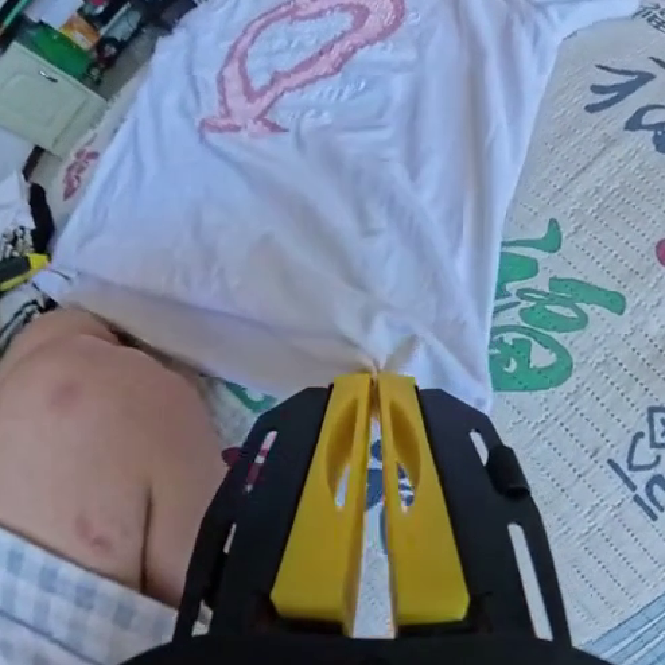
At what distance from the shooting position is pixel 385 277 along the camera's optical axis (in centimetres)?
24.8

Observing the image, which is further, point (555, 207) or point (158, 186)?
point (158, 186)

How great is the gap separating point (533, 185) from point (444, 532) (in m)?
0.244

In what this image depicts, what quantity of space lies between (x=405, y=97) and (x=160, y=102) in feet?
1.205

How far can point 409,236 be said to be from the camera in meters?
0.250

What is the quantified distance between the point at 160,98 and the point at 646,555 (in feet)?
2.310

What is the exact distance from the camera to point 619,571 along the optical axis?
0.498ft

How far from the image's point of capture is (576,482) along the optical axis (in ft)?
0.582

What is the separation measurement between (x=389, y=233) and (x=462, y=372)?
0.107m

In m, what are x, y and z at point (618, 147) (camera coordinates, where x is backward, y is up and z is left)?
(-0.208, 0.140, -0.197)

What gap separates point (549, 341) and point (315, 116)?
0.276 metres

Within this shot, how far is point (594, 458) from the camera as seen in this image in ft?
0.575

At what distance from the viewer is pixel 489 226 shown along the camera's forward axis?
23.0 cm

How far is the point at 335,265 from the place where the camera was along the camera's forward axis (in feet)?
0.877

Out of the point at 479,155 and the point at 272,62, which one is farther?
the point at 272,62

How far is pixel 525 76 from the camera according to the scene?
0.247 metres

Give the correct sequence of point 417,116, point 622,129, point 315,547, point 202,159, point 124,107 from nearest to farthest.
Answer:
point 315,547 → point 622,129 → point 417,116 → point 202,159 → point 124,107

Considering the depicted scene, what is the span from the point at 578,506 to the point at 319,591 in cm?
19.4

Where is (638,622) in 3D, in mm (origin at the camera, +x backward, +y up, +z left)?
(-136, -170, -184)

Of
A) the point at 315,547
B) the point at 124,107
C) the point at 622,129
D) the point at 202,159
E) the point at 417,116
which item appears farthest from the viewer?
the point at 124,107

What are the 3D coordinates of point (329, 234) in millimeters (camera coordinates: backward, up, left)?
(-277, 72, 3)

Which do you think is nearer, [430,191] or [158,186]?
[430,191]

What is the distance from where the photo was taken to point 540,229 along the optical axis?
219 millimetres
